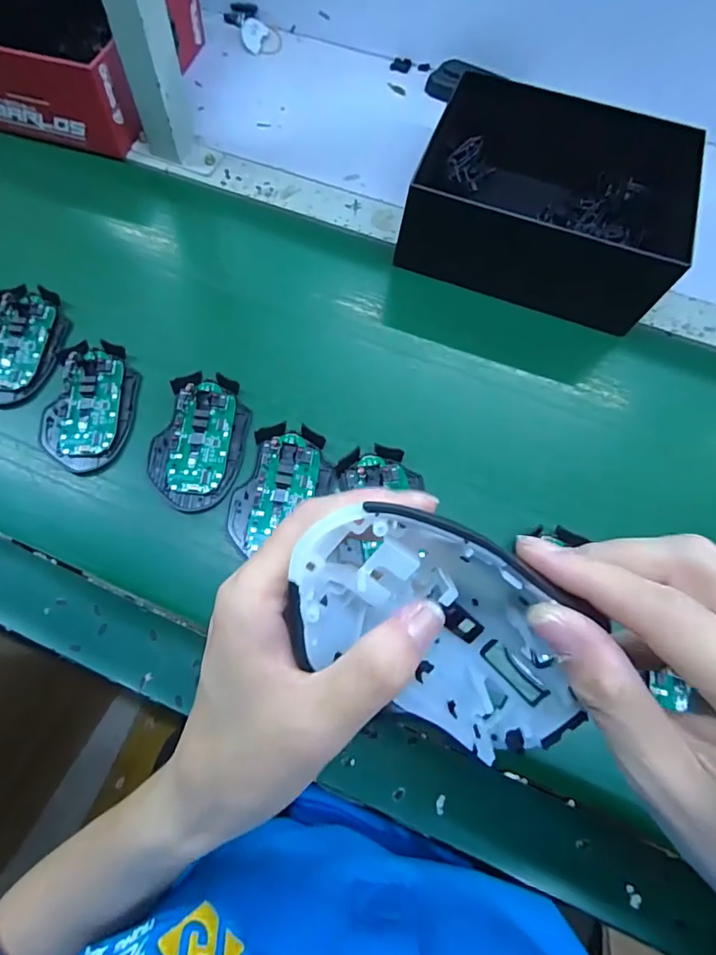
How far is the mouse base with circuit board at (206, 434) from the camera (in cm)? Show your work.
Endpoints: (221, 374), (177, 510)
Physical size: about 11.6 cm
Size in the image = sqrt((221 - 177)^2 + (510 - 374)^2) = 143 px
Focal length: about 480 px
Distance from the camera = focal length * physical size / size in the image = 480 * 11.6 / 143 = 38.9 cm
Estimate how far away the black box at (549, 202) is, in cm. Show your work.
Endpoints: (412, 178), (694, 252)
Physical size: about 27.8 cm
Size in the image = sqrt((694 - 412)^2 + (252 - 178)^2) = 292 px
Distance from the camera = focal length * physical size / size in the image = 480 * 27.8 / 292 = 45.7 cm
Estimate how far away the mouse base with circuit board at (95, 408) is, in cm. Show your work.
Endpoints: (113, 343), (68, 472)
Physical size: about 11.3 cm
Size in the image = sqrt((113 - 68)^2 + (472 - 343)^2) = 137 px
Distance from the camera = focal length * physical size / size in the image = 480 * 11.3 / 137 = 39.6 cm
